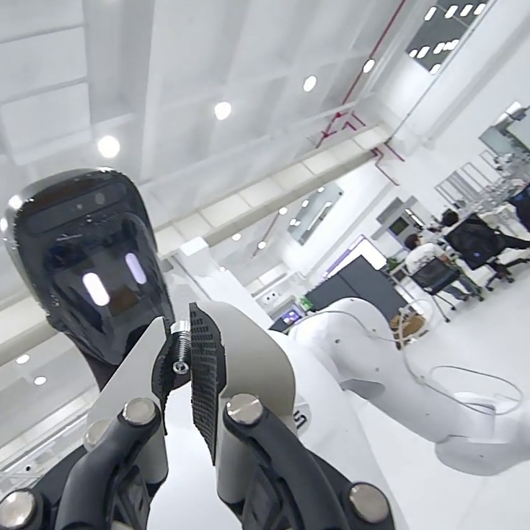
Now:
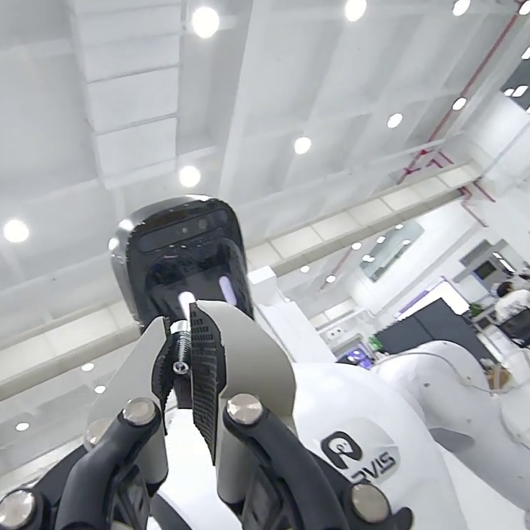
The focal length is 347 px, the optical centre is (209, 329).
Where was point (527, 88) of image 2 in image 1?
[429, 49]
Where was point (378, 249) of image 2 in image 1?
[304, 213]
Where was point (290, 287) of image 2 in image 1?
[224, 256]
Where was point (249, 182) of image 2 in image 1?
[172, 151]
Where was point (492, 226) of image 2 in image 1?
[402, 184]
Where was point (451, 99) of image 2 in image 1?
[361, 61]
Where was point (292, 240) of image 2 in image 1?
[221, 209]
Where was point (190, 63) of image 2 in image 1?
[95, 23]
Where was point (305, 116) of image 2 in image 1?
[223, 80]
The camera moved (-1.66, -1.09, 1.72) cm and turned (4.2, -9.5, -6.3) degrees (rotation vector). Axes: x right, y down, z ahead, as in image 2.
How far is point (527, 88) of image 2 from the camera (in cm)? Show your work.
Match in image 1: (429, 49)
Lens distortion: too large to triangulate
Depth by eye ≈ 415.6 cm
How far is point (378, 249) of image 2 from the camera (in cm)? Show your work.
Match in image 1: (304, 213)
Lens distortion: too large to triangulate
Depth by eye ≈ 615.0 cm
